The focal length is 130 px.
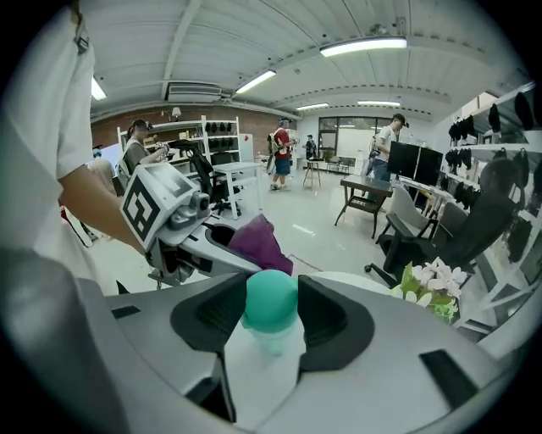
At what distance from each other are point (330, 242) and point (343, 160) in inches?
201.60

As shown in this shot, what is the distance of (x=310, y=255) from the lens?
4.265 feet

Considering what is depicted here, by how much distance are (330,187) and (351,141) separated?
122.21 inches

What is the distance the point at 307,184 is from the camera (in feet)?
12.246

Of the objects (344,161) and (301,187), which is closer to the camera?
(301,187)

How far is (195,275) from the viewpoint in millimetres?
1093

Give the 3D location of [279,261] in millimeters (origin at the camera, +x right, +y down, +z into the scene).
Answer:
(9, 61, 154)

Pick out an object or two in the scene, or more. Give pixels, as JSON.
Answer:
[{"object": "drink container", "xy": [271, 298]}]

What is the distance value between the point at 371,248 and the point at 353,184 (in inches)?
31.45

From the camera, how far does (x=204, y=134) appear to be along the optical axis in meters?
2.854

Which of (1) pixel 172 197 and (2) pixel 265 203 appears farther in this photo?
(2) pixel 265 203

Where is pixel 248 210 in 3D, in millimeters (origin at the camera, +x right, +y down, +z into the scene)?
(-418, -37, 2295)

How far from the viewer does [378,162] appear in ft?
5.168

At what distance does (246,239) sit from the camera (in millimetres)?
159

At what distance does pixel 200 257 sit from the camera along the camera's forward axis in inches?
4.80

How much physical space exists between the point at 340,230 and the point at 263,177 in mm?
3619

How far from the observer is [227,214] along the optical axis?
2146 millimetres

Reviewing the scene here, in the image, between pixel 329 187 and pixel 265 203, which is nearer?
pixel 265 203
